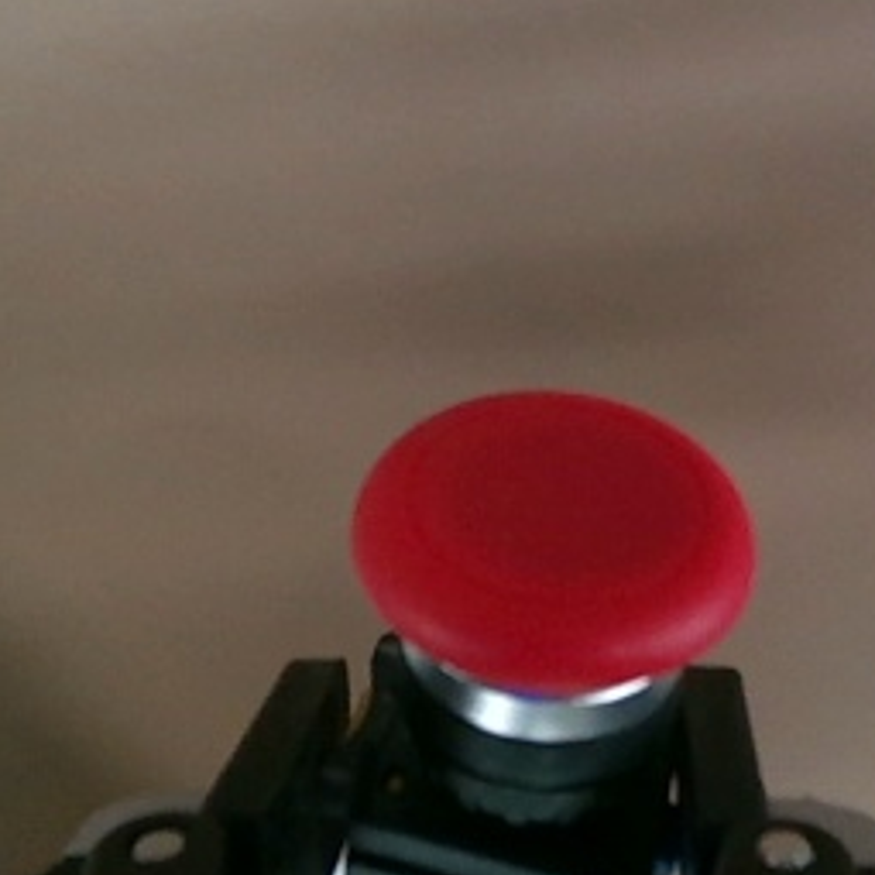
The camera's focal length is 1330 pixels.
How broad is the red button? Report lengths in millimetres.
38 millimeters

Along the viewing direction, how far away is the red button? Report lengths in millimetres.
126 millimeters

